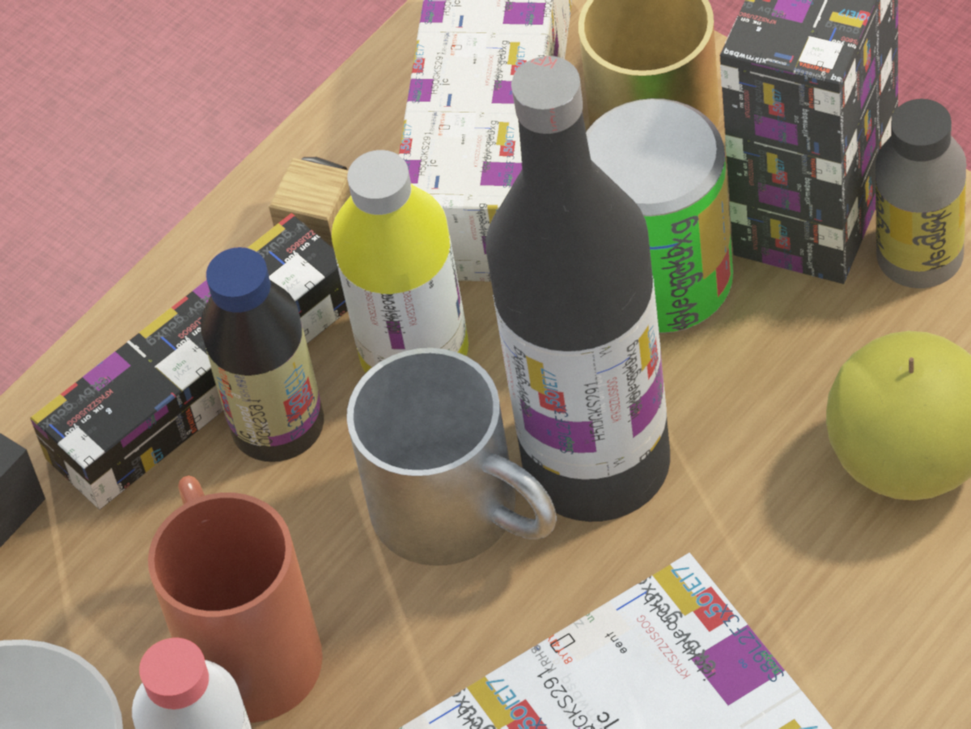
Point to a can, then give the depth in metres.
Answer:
[673, 201], 1.663 metres

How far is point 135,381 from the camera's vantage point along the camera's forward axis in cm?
171.9

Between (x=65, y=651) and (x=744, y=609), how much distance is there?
1.092 feet

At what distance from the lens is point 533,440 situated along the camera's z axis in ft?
5.412

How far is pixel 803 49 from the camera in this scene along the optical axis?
5.371 ft

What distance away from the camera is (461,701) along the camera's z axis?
1.616m

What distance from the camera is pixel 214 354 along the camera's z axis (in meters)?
1.663

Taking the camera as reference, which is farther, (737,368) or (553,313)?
(737,368)

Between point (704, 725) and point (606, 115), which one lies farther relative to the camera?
point (606, 115)

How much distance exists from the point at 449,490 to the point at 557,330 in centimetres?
11.9

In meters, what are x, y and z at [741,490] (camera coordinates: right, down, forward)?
(0.129, 0.063, 1.692)

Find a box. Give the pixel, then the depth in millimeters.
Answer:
(171, 375), 1719 millimeters

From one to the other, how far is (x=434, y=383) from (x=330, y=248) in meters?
0.118

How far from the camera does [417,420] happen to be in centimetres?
170.4

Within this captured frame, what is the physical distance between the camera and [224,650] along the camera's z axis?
5.205 ft

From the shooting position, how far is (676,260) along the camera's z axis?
5.568 ft

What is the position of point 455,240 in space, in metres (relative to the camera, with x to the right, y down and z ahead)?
(-0.015, -0.065, 1.755)

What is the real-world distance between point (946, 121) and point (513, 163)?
0.745 ft
